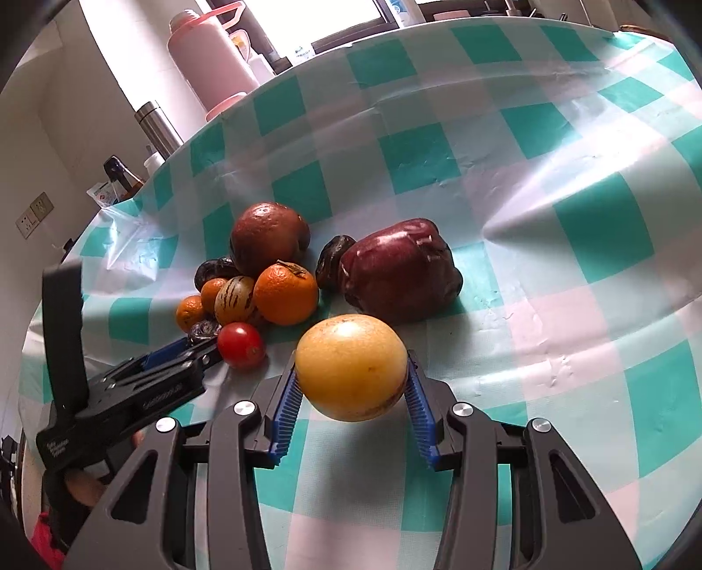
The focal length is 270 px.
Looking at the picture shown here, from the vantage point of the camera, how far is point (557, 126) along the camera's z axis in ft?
0.458

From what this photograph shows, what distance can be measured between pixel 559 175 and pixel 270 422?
0.694ft

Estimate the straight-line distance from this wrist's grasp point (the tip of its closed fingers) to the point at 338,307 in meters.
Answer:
0.065

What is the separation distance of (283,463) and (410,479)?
0.234 ft

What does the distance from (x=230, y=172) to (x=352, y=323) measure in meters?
0.253

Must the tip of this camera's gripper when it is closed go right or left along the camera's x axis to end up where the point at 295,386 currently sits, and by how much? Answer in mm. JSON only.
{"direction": "left", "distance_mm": 23}

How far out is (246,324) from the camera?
0.580 feet

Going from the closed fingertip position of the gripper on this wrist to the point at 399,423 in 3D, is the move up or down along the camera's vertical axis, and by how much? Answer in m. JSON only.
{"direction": "down", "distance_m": 0.028}

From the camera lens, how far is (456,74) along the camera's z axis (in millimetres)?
171

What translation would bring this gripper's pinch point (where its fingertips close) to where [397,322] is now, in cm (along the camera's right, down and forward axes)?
(2.4, -1.9, 1.8)

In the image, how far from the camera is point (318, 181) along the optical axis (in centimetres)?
22.6

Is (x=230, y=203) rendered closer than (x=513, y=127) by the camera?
No

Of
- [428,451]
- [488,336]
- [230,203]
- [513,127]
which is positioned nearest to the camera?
[428,451]

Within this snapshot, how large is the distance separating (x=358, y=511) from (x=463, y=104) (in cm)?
28.7

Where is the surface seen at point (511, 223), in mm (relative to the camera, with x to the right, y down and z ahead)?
(107, -46, 155)

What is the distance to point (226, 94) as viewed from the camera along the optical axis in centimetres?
38.1

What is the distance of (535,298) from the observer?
0.125m

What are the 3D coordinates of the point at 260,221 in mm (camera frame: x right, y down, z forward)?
(-68, -51, 186)

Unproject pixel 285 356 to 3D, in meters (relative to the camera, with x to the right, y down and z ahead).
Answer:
(-0.046, 0.045, 0.178)

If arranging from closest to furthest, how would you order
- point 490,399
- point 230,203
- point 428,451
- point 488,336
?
1. point 428,451
2. point 490,399
3. point 488,336
4. point 230,203

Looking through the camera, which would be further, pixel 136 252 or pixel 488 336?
pixel 136 252

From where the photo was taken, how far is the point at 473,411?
0.072 m

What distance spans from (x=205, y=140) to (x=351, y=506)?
0.378 metres

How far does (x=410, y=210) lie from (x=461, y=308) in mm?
90

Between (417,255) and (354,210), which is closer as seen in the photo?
(417,255)

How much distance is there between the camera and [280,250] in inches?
7.43

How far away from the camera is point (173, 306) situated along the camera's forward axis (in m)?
0.244
